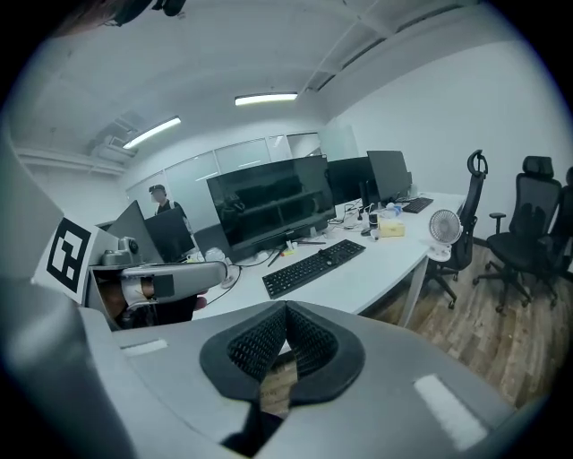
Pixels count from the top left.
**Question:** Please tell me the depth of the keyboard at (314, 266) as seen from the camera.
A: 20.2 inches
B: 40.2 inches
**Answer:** A

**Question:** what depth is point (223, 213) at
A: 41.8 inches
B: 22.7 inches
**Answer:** B

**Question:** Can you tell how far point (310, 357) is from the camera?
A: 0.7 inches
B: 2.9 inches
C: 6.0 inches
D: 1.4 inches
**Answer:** B

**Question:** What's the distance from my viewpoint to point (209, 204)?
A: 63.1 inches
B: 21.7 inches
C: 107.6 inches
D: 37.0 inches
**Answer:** C

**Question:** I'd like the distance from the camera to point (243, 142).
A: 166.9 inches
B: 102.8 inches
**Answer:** B

